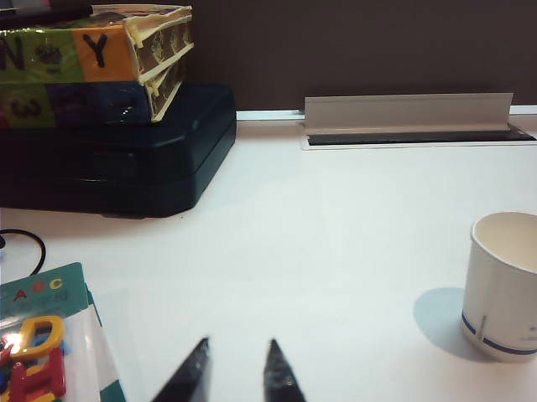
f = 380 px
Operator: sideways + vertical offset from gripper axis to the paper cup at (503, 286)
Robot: Aligning the claw with the paper cup at (503, 286) in the end effector's frame takes 0.147 m to the right and 0.079 m down.
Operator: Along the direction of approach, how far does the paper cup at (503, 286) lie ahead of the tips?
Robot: 0.116 m forward.
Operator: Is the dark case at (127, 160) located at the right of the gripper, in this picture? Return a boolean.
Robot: False
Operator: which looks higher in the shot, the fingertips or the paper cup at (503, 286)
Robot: The paper cup at (503, 286) is higher in the shot.
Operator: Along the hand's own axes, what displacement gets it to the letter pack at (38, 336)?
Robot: You'd move 0.142 m to the left, 0.113 m down and 0.105 m forward.
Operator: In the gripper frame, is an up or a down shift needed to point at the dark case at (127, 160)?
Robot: For pointing at the dark case at (127, 160), the required vertical shift in the gripper's frame is down.
